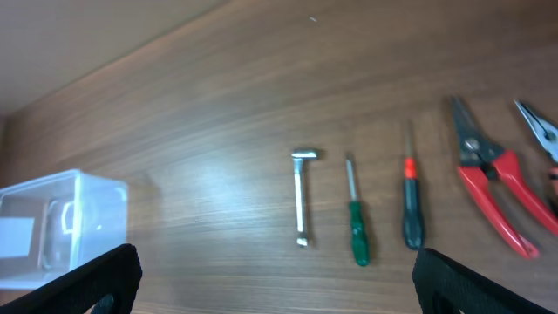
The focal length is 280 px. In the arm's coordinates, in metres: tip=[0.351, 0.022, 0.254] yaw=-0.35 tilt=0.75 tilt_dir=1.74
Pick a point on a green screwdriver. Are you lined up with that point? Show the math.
Green screwdriver: pixel (355, 205)
Where the gripper would land if it went straight down: (372, 229)
Offset right in the picture: about -0.017 m
Offset up in the picture: about 0.028 m
Picture right, in the arm's axes = (cos(yaw), sin(yaw)) = (cos(-0.35), sin(-0.35)) = (0.939, -0.343)
Picture up, in the arm's axes = (-sin(yaw), cos(yaw)) = (0.343, 0.939)
Move = offset right * picture right + offset up * picture up = -0.017 * (0.939, -0.343) + 0.028 * (0.343, 0.939) = (-0.006, 0.032) m
New position = tip + move = (0.351, 0.022) + (-0.006, 0.032) = (0.345, 0.054) m
Length of the move = sqrt((-0.006)^2 + 0.032^2) = 0.033 m
Lined up (within 0.02 m)? 0.033 >= 0.02, so no
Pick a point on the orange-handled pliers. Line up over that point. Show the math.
Orange-handled pliers: pixel (489, 162)
Where the gripper would land if it went straight down: (372, 229)
Offset right in the picture: about 0.120 m
Offset up in the picture: about 0.070 m
Picture right, in the arm's axes = (cos(yaw), sin(yaw)) = (cos(-0.35), sin(-0.35)) = (0.939, -0.343)
Picture up, in the arm's axes = (-sin(yaw), cos(yaw)) = (0.343, 0.939)
Move = offset right * picture right + offset up * picture up = 0.120 * (0.939, -0.343) + 0.070 * (0.343, 0.939) = (0.137, 0.025) m
New position = tip + move = (0.351, 0.022) + (0.137, 0.025) = (0.488, 0.047) m
Length of the move = sqrt(0.137^2 + 0.025^2) = 0.139 m
Lined up before moving (within 0.02 m)? 0.139 >= 0.02, so no
